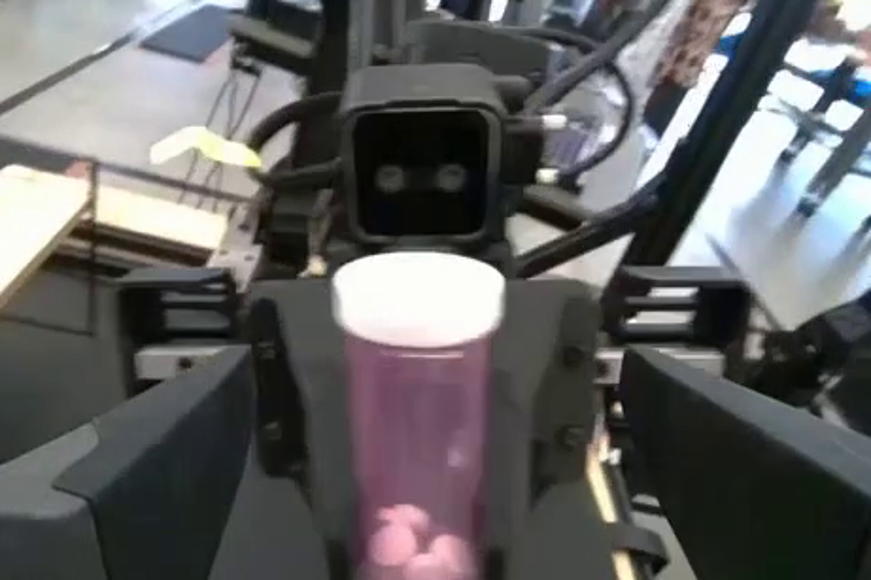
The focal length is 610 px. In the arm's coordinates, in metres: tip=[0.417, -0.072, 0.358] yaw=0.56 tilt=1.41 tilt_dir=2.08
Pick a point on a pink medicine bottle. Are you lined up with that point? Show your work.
Pink medicine bottle: at (420, 375)
Spot straight below the gripper: (433, 382)
Error right in the picture ≈ -0.004 m
Error up in the picture ≈ -0.002 m
Picture right, in the arm's axes = (cos(yaw), sin(yaw)) = (cos(0.56), sin(0.56)) = (0.847, 0.531)
Picture up, in the arm's axes = (-sin(yaw), cos(yaw)) = (-0.531, 0.847)
Move = error right × picture right + error up × picture up = -0.004 × (0.847, 0.531) + (-0.002) × (-0.531, 0.847) = (-0.002, -0.004) m
Goal = tip + move = (0.417, -0.072) + (-0.002, -0.004) = (0.415, -0.076) m
Distance to move = √((-0.002)² + (-0.004)²) = 0.004 m
Lined up (within 0.02 m)? 0.004 < 0.02, so yes
